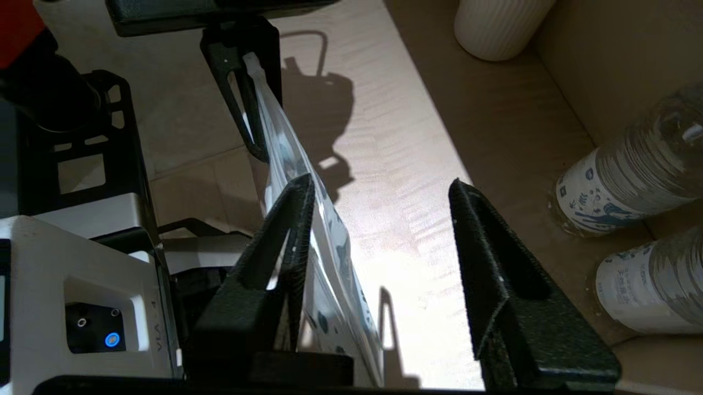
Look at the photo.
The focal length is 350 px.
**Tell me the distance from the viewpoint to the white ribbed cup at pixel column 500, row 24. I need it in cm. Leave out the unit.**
37.5

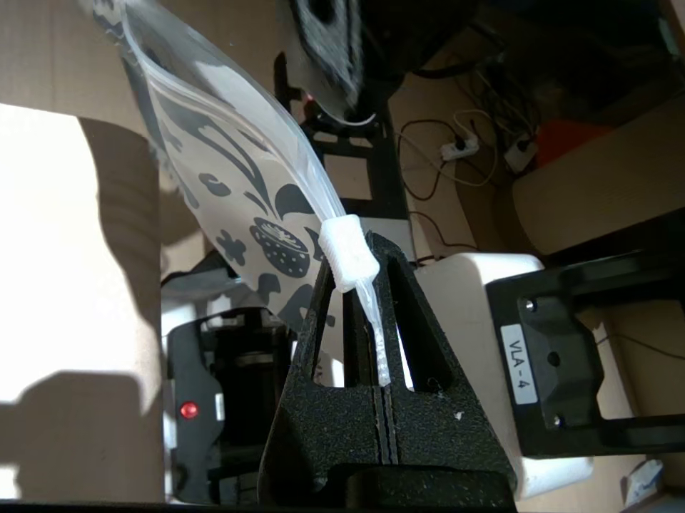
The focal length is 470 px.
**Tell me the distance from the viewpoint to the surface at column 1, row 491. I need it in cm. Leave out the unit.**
19.2

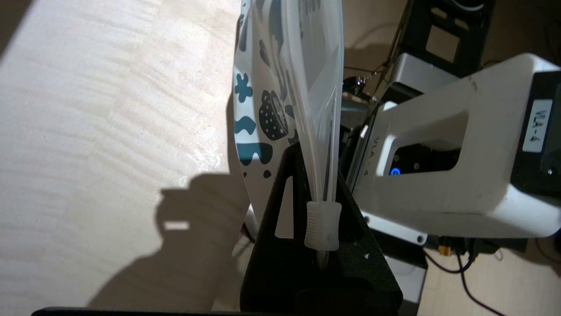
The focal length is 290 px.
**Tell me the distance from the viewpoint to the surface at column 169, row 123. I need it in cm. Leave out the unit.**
22.7

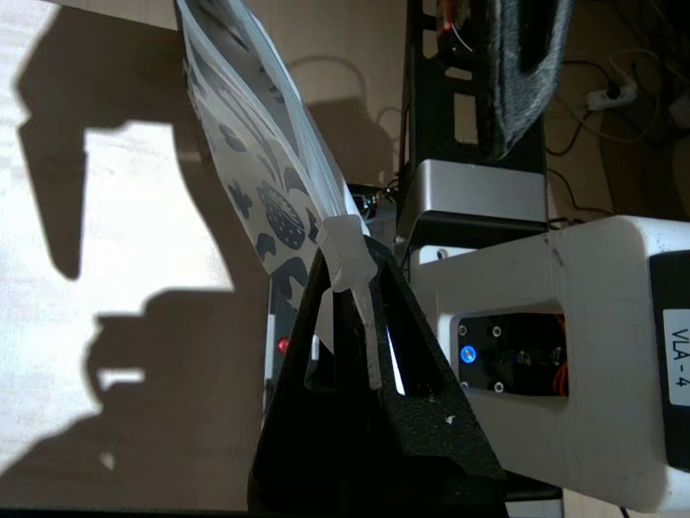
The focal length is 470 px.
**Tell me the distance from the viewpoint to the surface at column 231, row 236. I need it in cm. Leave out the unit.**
24.0

